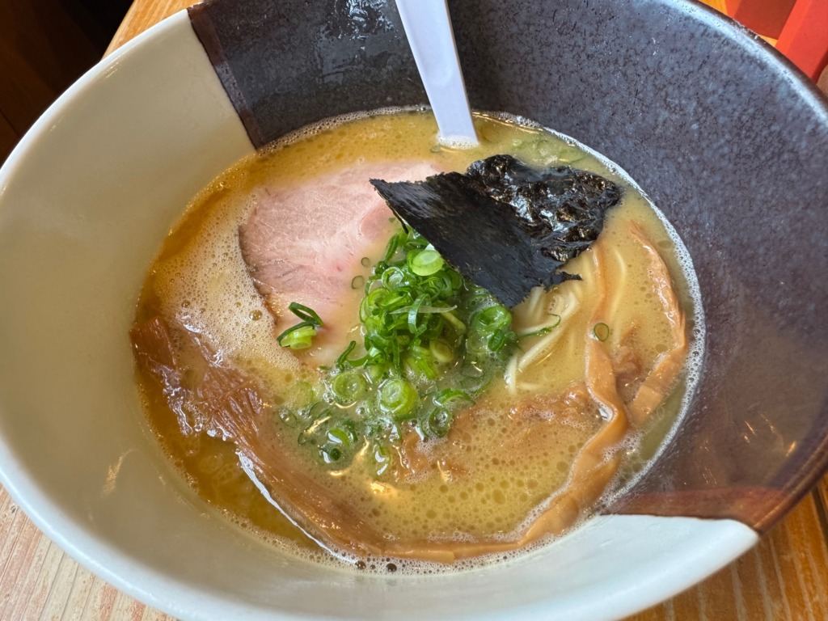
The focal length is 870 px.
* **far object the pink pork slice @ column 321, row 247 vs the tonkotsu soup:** the pink pork slice
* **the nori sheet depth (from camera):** 256 millimeters
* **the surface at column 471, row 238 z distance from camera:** 243 millimeters
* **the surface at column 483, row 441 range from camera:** 222 millimeters
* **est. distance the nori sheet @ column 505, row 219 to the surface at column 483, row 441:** 70 millimeters
